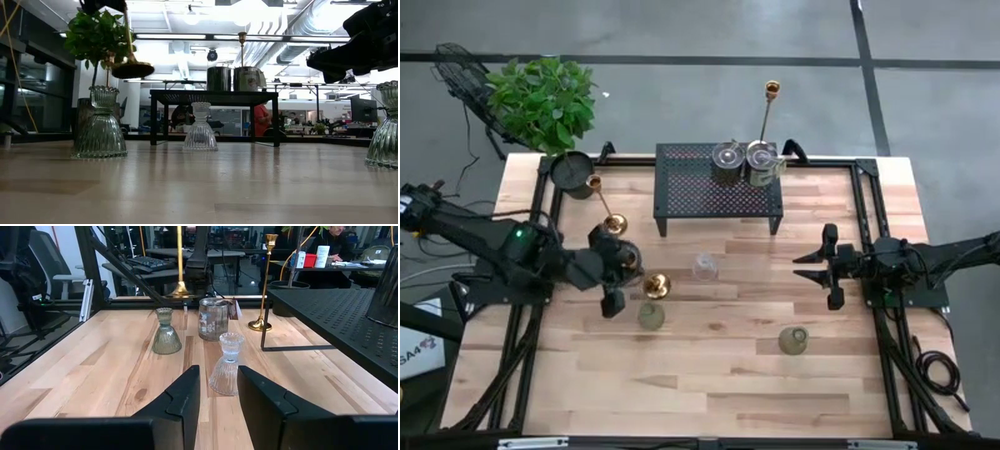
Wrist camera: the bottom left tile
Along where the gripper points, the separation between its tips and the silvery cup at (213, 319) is 37.5 cm.
